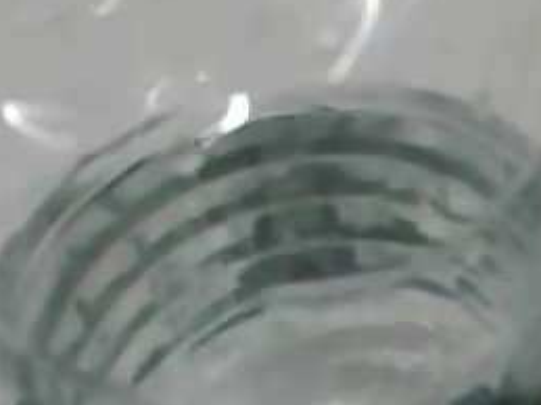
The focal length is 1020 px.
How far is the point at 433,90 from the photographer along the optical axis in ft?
0.884

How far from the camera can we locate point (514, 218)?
0.717 ft

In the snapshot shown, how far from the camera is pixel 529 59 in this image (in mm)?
273

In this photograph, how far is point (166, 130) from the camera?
27.7 cm

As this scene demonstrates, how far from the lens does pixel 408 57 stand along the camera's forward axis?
0.940 ft

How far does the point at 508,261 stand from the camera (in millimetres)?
208

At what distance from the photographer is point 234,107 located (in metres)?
0.281

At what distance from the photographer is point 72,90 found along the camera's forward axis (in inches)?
12.03
